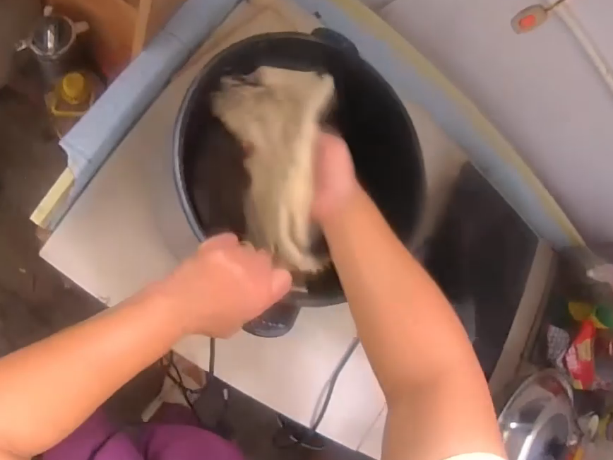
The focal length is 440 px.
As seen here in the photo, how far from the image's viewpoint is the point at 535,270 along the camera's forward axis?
875 millimetres

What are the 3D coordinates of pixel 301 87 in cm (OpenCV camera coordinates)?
(-0.2, -13.2, 39.3)

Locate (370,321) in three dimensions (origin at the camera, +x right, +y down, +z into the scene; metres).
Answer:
(0.057, 0.080, 0.374)

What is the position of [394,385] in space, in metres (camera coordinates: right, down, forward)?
(0.077, 0.127, 0.340)

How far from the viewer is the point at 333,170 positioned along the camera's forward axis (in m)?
0.41

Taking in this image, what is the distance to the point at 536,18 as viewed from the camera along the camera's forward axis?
48.4 cm

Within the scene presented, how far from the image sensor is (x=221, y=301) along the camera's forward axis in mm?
350

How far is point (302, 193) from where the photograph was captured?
0.40 meters

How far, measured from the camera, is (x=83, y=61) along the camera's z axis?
82.9cm

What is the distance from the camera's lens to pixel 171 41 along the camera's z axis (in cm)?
51.0

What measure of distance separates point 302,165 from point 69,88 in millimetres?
632

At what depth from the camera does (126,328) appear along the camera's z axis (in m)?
0.32

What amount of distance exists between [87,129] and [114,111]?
0.04 m

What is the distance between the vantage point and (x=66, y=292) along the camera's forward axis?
1038 millimetres
